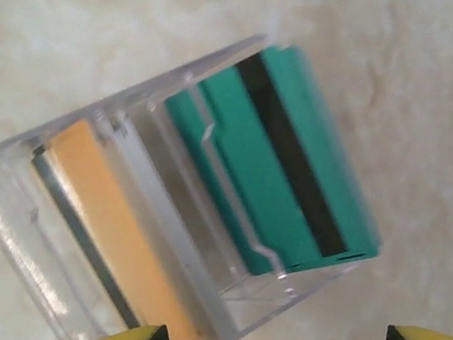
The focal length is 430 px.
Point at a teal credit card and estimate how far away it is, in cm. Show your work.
Position in the image: (274, 138)
Edges: (229, 68), (322, 266)
Span in pixels = sqrt((322 - 229)^2 + (266 - 68)^2) = 219 px
Real span ≈ 8.8 cm
Distance = focal length * real span / span in pixels = 430 * 8.8 / 219 = 17.3 cm
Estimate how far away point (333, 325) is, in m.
0.255
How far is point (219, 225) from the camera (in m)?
0.197
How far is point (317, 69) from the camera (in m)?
0.252
